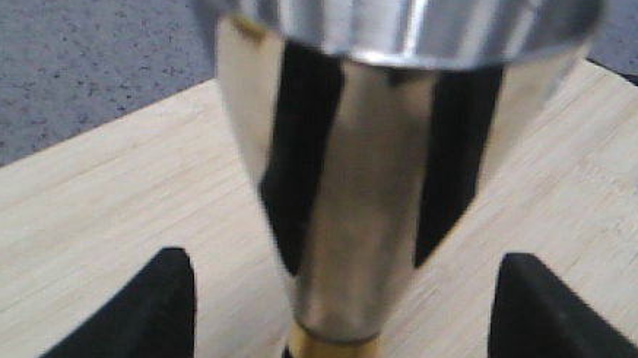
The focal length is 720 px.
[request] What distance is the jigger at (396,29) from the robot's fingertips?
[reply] approx 5 centimetres
